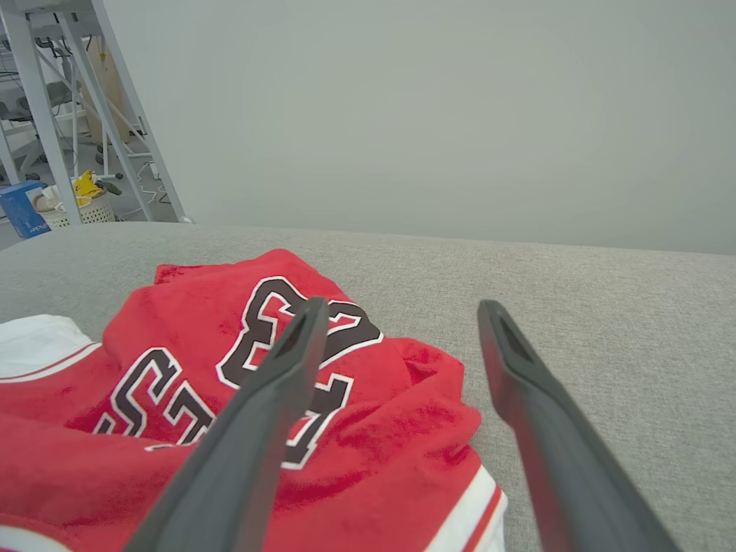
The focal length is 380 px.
(1) Between the surface at [564, 227] and the surface at [171, 73], what's closest to the camera?
Solution: the surface at [564, 227]
(2) How far into the scene is the surface at [252, 129], counting from the camera (cm)?
Solution: approx. 67.7 centimetres
(3) What is the direct line distance between the surface at [716, 218] and the surface at [171, 73] (cm)?
Solution: approx. 89.5 centimetres
(4) Which is farther away in this picture, the surface at [633, 277] or the surface at [657, 73]?
Solution: the surface at [657, 73]
